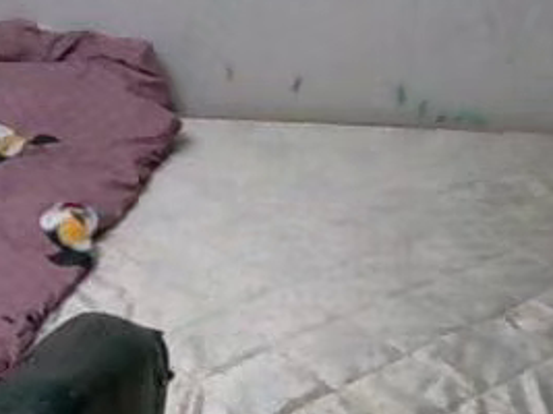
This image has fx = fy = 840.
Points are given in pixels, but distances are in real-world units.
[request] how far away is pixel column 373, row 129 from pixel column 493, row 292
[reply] Approximately 55.2 cm.
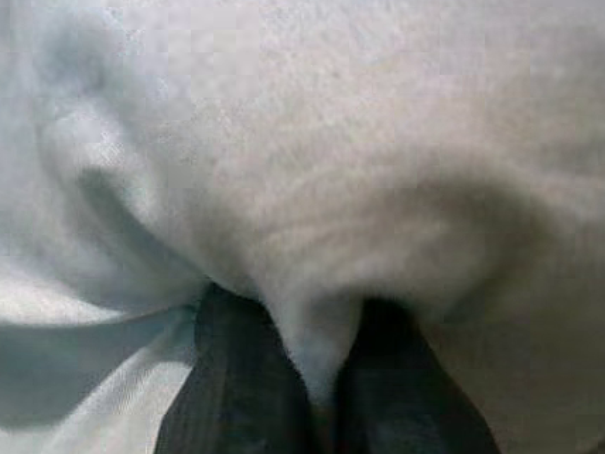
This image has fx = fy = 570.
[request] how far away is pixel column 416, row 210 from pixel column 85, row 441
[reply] Approximately 7.7 cm.
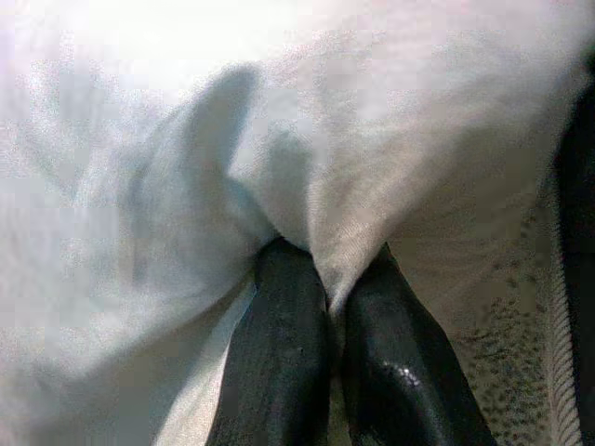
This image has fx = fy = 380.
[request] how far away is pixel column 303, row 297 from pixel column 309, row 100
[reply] Approximately 3.3 cm.
